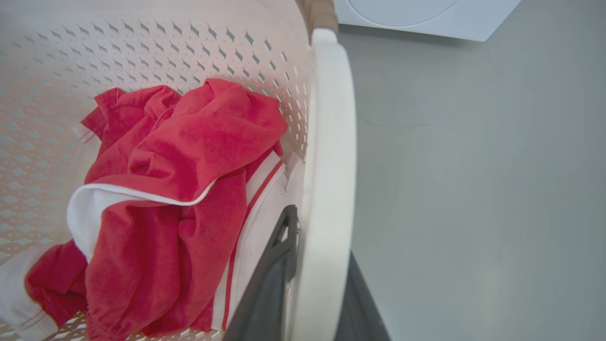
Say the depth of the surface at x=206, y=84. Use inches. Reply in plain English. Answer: The surface at x=206, y=84 is at a depth of 7in.
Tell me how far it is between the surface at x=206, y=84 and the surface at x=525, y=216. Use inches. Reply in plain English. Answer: distance from the surface at x=206, y=84 to the surface at x=525, y=216 is roughly 12in
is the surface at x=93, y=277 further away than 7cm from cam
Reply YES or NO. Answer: YES
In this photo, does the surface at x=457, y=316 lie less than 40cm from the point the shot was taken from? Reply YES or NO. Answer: YES
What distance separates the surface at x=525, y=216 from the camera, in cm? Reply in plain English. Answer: The surface at x=525, y=216 is at a depth of 20cm.
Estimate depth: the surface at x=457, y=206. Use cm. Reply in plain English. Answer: The range from the camera to the surface at x=457, y=206 is 21cm.
